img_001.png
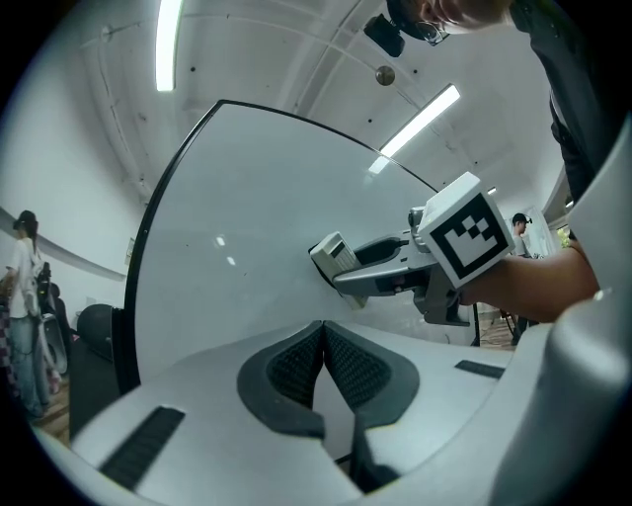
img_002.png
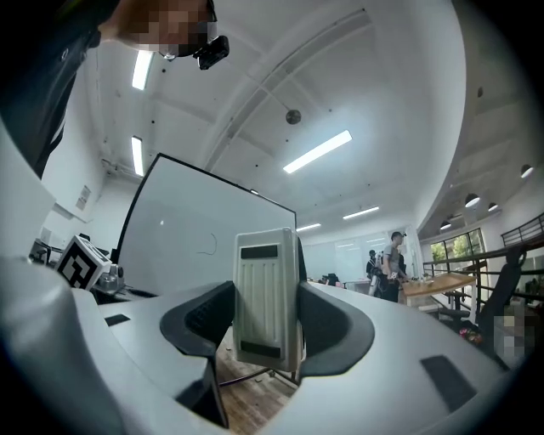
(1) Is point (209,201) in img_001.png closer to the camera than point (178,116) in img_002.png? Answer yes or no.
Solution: Yes.
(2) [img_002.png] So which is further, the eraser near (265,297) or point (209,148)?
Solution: Point (209,148).
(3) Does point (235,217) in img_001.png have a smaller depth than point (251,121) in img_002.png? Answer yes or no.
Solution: Yes.
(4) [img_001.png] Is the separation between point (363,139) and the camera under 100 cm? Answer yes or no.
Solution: No.
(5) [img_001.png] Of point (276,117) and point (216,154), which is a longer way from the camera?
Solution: Point (276,117).
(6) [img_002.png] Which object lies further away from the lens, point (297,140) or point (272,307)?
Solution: Point (297,140).
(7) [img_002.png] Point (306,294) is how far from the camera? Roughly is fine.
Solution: 6 cm.
